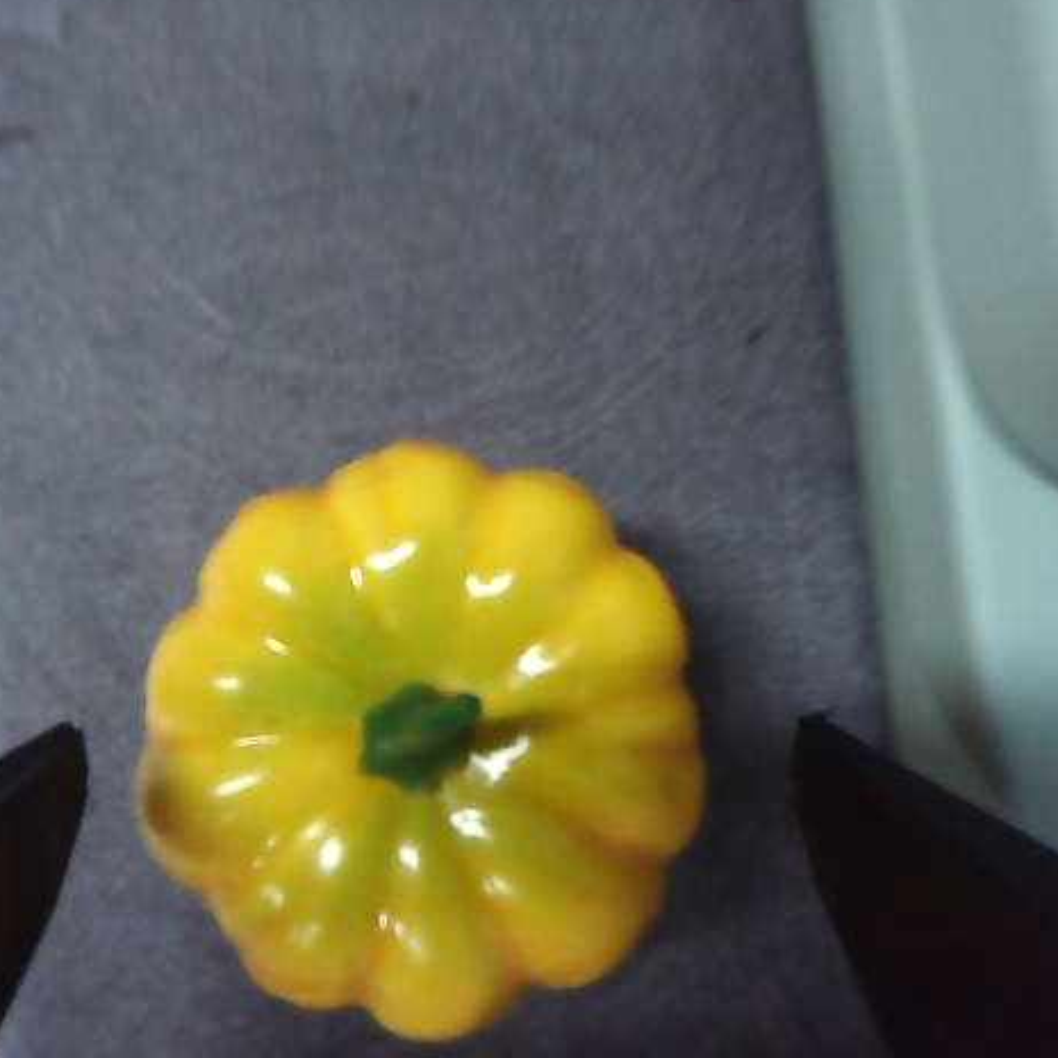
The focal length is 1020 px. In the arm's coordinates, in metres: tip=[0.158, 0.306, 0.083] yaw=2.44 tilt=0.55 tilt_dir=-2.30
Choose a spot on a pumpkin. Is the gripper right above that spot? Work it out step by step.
Pumpkin: at (319, 874)
Going straight down, the gripper lands at: (447, 754)
Offset right in the image ≈ -0.015 m
Offset up in the image ≈ -0.014 m
Image right, in the arm's axes = (cos(yaw), sin(yaw)) = (cos(2.44), sin(2.44)) = (-0.764, 0.645)
Image up, in the arm's axes = (-sin(yaw), cos(yaw)) = (-0.645, -0.764)
Move = offset right × image right + offset up × image up = -0.015 × (-0.764, 0.645) + (-0.014) × (-0.645, -0.764) = (0.020, 0.001) m
Target = tip + move = (0.158, 0.306) + (0.020, 0.001) = (0.178, 0.307) m
Length of the move = √(0.020² + 0.001²) = 0.02002 m
Lined up (within 0.02 m)? 0.02002 ≥ 0.02, so no
